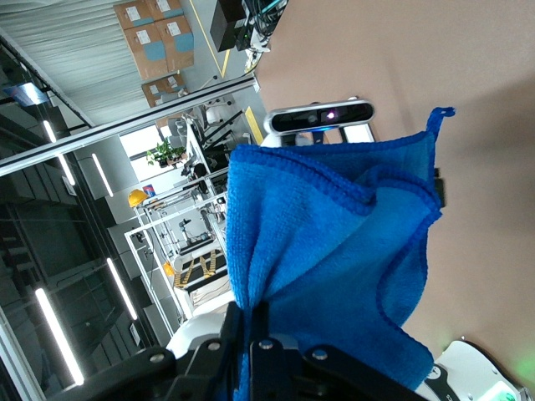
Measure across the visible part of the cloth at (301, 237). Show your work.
Physical size ≈ 10.3 cm
Edges: (226, 231), (426, 248)
Apparent size = √((426 - 226)² + (248 - 231)²) = 201 px
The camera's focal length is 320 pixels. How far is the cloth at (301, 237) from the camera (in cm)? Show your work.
Depth = focal length · physical size / apparent size = 320 · 10.3 / 201 = 16.4 cm
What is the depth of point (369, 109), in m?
0.395
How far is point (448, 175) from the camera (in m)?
0.600
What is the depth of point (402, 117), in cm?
65.0
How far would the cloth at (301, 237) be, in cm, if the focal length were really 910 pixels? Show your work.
Depth = focal length · physical size / apparent size = 910 · 10.3 / 201 = 46.6 cm
